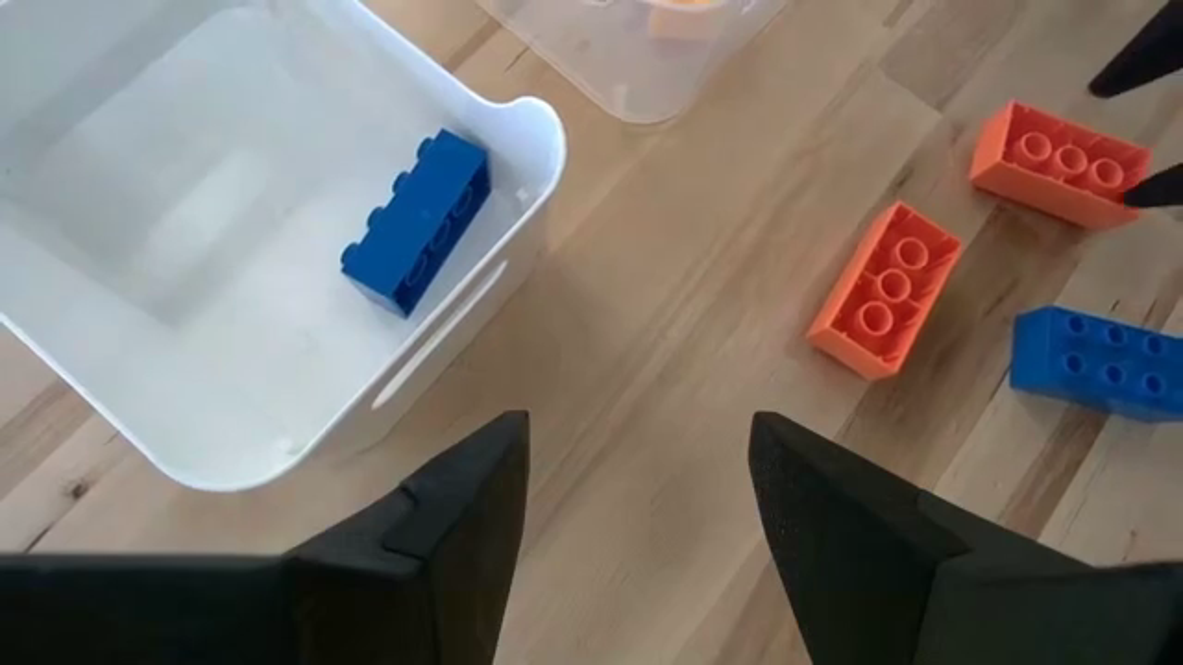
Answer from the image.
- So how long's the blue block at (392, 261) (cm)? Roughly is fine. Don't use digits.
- Six centimetres.
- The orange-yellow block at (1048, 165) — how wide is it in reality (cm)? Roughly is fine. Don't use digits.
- Four centimetres.
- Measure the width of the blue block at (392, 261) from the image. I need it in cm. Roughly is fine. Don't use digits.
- Three centimetres.
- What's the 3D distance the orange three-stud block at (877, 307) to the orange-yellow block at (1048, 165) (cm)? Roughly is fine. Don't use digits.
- Eleven centimetres.
